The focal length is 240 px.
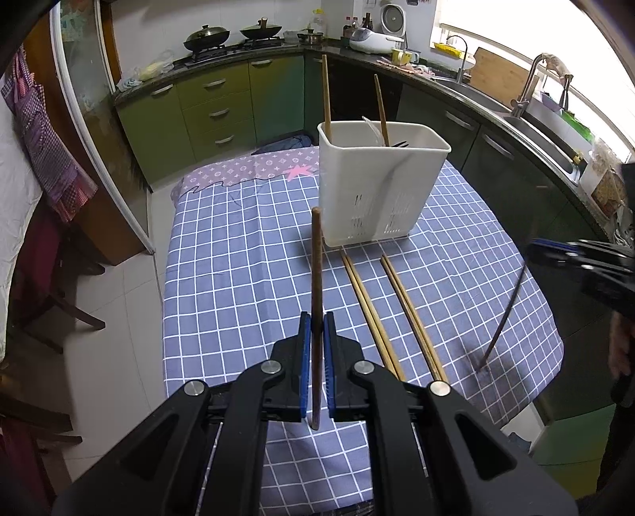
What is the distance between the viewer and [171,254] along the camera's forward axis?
326mm

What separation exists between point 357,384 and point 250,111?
1794 millimetres

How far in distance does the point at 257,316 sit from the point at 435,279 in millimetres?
243

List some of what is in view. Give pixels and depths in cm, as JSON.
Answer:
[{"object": "checked tablecloth", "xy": [238, 246], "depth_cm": 33.6}, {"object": "dark brown chopstick", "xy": [316, 278], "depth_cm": 12.1}]

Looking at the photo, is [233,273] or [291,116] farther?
[291,116]

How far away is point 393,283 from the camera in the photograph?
0.307m

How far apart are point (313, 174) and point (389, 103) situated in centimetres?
85.1

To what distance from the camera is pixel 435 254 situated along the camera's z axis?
0.336 m

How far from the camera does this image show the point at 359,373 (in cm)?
7.0

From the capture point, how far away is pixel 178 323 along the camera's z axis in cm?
26.7

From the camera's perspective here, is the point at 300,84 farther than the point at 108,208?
Yes

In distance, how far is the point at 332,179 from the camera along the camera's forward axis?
23.9 centimetres

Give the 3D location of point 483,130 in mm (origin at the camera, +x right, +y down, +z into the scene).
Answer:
(591, -454, 615)

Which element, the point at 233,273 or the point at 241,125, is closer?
the point at 233,273

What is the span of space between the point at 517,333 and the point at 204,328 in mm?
440

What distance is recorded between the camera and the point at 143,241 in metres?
1.094

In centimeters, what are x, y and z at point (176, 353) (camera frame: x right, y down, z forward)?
(-16.7, 11.2, 24.6)

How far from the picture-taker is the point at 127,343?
2.948 feet
